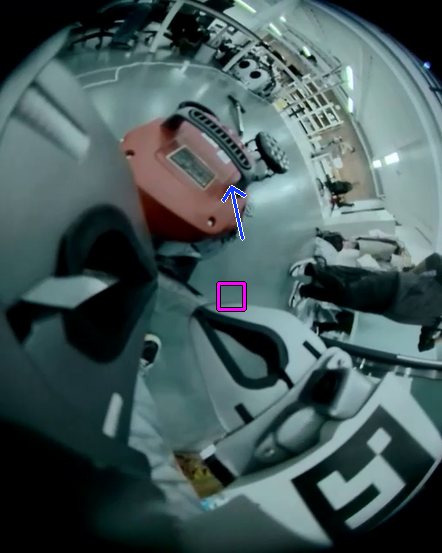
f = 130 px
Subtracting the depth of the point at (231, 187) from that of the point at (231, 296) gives 569 mm.
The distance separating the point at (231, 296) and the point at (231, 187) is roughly 618 mm.
